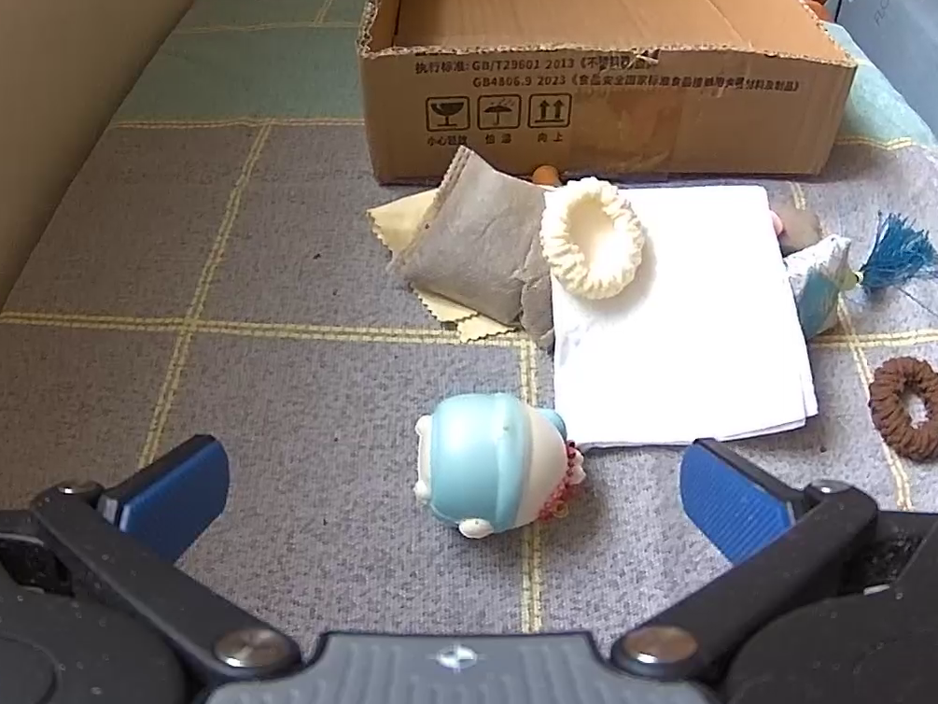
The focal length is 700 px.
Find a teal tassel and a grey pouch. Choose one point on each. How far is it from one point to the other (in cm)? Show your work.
Teal tassel: pixel (902, 255), depth ≈ 31.1 cm
Grey pouch: pixel (476, 246), depth ≈ 28.5 cm
Difference across the image ≈ 22.6 cm
Depth difference = 31.1 - 28.5 = 2.6 cm
Total distance = √(difference across the image² + depth difference²) = √(22.6² + 2.6²) = 22.7 cm
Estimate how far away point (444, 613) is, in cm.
20.5
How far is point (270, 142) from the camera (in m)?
0.377
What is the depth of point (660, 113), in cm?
32.0
